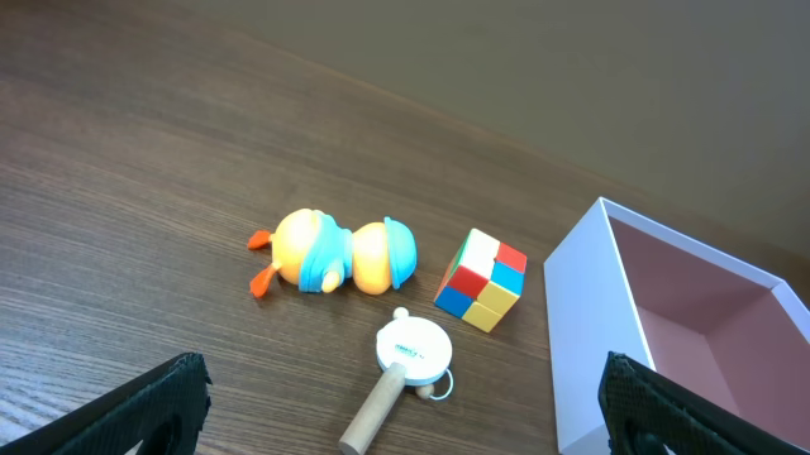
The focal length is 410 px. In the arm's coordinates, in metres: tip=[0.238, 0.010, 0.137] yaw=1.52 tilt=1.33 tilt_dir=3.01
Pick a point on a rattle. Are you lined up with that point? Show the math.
Rattle: at (405, 368)
Spot straight below the gripper: below the picture
Offset right in the picture ≈ 0.052 m
Offset up in the picture ≈ 0.088 m
Picture right, in the arm's axes = (cos(yaw), sin(yaw)) = (cos(1.52), sin(1.52)) = (0.051, 0.999)
Picture up, in the arm's axes = (-sin(yaw), cos(yaw)) = (-0.999, 0.051)
Move = offset right × picture right + offset up × picture up = 0.052 × (0.051, 0.999) + 0.088 × (-0.999, 0.051) = (-0.085, 0.056) m
Goal = tip + move = (0.238, 0.010) + (-0.085, 0.056) = (0.153, 0.066) m
Length of the move = √((-0.085)² + 0.056²) = 0.102 m
Lined up (within 0.02 m)? 0.102 ≥ 0.02, so no
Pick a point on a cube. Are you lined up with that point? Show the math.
Cube: at (481, 278)
Spot straight below the gripper: below the picture
Offset right in the picture ≈ 0.097 m
Offset up in the picture ≈ 0.149 m
Picture right, in the arm's axes = (cos(yaw), sin(yaw)) = (cos(1.52), sin(1.52)) = (0.051, 0.999)
Picture up, in the arm's axes = (-sin(yaw), cos(yaw)) = (-0.999, 0.051)
Move = offset right × picture right + offset up × picture up = 0.097 × (0.051, 0.999) + 0.149 × (-0.999, 0.051) = (-0.144, 0.105) m
Goal = tip + move = (0.238, 0.010) + (-0.144, 0.105) = (0.094, 0.115) m
Length of the move = √((-0.144)² + 0.105²) = 0.178 m
Lined up (within 0.02 m)? 0.178 ≥ 0.02, so no
